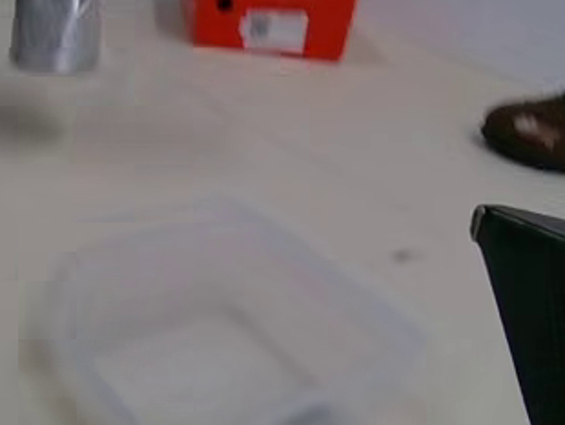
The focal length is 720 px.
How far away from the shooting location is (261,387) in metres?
0.291

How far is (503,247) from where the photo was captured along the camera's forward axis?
0.328ft

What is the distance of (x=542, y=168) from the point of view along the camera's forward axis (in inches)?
23.02

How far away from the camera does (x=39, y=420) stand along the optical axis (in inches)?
9.87

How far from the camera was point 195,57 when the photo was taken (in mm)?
682

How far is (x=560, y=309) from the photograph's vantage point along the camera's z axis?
8.5 cm

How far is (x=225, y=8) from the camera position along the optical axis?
0.686m

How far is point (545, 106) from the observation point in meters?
0.576

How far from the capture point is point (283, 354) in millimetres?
310
